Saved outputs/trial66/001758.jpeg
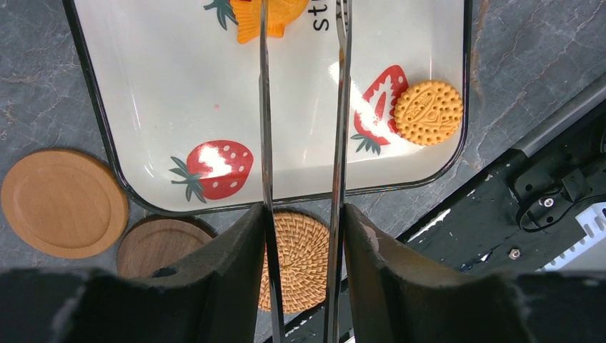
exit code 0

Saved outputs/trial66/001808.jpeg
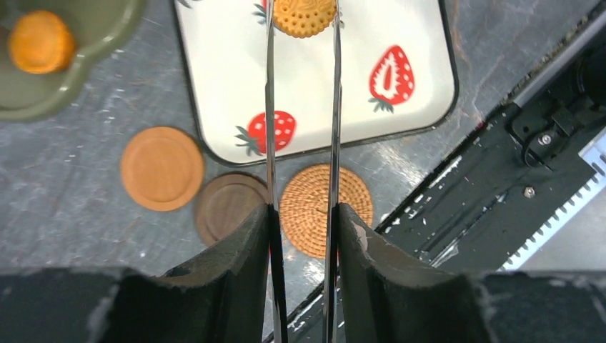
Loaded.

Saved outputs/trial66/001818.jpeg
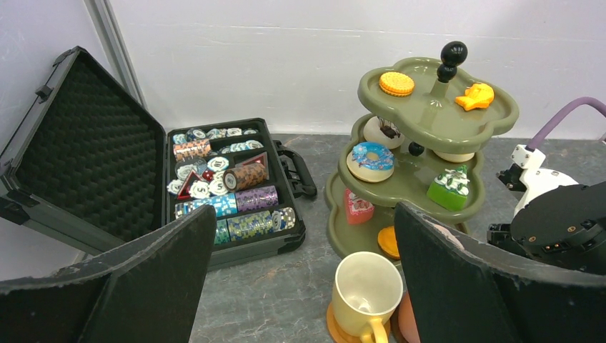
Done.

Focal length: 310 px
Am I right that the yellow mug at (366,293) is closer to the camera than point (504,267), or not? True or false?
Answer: False.
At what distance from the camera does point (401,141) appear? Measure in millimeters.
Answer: 492
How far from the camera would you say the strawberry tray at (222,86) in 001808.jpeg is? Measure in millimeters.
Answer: 322
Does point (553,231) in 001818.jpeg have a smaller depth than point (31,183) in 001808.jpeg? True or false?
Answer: True.
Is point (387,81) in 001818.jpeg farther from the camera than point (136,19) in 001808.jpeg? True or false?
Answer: True.
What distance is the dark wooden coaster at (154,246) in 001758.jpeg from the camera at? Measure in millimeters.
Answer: 251
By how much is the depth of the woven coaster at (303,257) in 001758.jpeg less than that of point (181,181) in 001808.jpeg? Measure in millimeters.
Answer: 59
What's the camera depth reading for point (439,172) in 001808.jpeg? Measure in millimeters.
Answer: 323
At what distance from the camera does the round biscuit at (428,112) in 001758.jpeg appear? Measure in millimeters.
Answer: 225
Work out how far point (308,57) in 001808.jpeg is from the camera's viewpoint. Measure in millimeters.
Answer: 319
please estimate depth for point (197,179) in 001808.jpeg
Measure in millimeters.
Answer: 322
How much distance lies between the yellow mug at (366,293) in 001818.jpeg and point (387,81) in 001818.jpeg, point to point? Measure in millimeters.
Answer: 291
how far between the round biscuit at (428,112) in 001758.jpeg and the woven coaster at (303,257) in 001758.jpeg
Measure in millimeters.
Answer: 154
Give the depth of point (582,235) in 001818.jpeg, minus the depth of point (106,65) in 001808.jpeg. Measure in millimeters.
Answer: -148
